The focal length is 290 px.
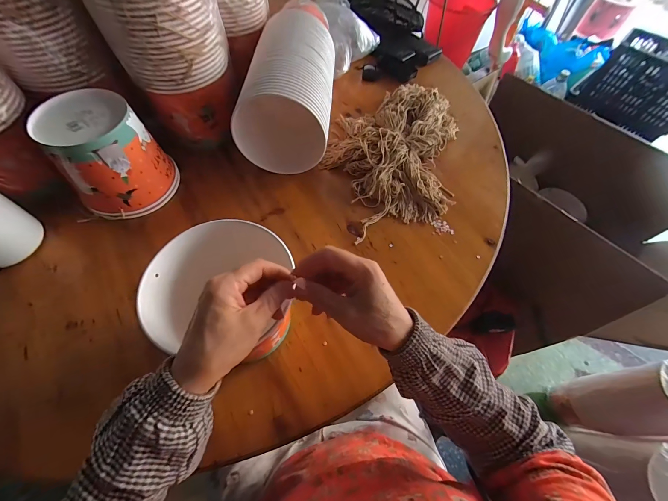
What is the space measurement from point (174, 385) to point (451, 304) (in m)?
0.393

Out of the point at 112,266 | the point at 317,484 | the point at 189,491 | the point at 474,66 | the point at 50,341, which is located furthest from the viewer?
the point at 474,66

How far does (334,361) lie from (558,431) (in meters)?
0.264

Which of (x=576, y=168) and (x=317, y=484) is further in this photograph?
(x=576, y=168)

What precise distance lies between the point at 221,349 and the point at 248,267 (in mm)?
71

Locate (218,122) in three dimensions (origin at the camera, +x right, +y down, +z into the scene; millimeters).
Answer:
(-225, -251, 561)

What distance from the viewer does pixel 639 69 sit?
1.301 m

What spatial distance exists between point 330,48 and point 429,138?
273 mm

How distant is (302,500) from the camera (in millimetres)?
315

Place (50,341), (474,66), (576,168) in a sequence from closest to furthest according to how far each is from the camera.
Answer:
(50,341) → (576,168) → (474,66)

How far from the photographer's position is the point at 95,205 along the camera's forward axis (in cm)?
48.3

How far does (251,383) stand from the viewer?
0.382m

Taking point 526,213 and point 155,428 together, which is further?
point 526,213

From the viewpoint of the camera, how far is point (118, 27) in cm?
39.1

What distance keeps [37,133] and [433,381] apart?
593 mm

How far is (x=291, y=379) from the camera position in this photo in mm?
389

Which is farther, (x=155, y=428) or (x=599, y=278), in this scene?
(x=599, y=278)

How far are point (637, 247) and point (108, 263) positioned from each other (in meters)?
1.358

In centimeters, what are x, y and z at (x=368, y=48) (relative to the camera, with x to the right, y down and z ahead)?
(9.1, -53.3, 75.8)

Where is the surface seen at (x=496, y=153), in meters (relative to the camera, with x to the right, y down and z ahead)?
(0.357, -0.213, 0.631)

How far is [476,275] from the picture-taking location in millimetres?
480

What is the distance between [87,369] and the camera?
389 millimetres

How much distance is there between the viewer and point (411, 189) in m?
0.547
